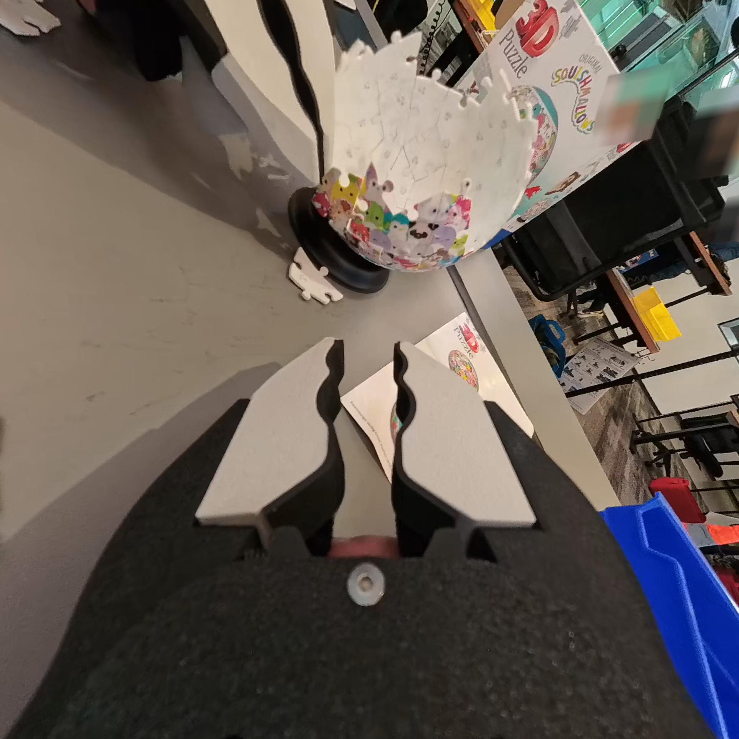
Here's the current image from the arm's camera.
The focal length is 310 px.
Query: Compared with the spot at (505,196), is the spot at (12,636) farther from the camera? Answer in JSON.
Result: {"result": false}
Query: Find the distance between the spot at (109,259) and the camera. Answer in centimeters. No need to be exact. Answer in JSON.
Result: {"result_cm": 13}
Query: Which one is less deep in the scene, the spot at (173,155) or the spot at (288,472)? Answer in JSON.
Result: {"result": "spot at (288,472)"}
